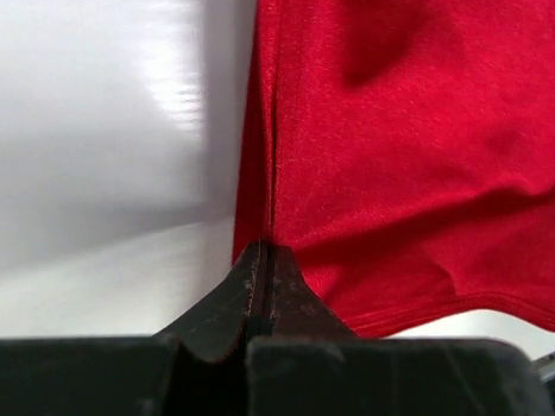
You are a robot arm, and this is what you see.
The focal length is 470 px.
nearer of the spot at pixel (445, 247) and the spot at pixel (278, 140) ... the spot at pixel (278, 140)
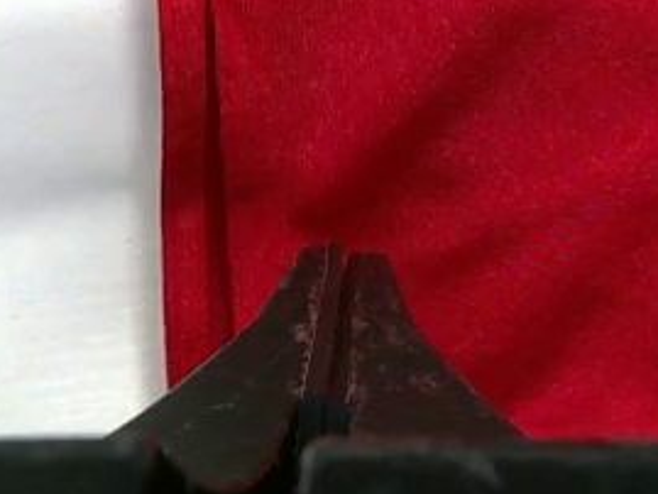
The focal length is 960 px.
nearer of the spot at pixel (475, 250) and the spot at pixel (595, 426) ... the spot at pixel (475, 250)
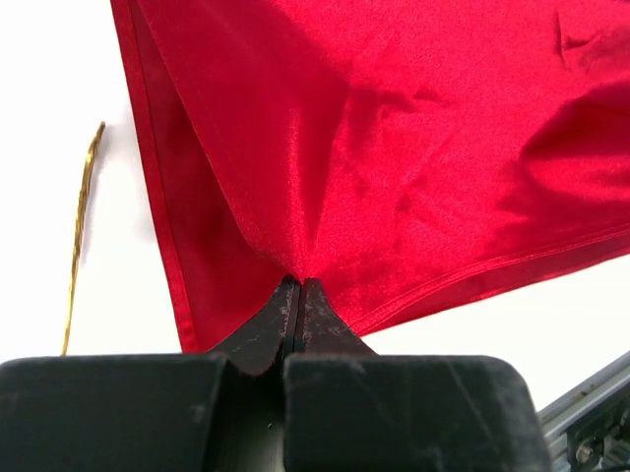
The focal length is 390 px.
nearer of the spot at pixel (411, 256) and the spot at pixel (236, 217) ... the spot at pixel (236, 217)
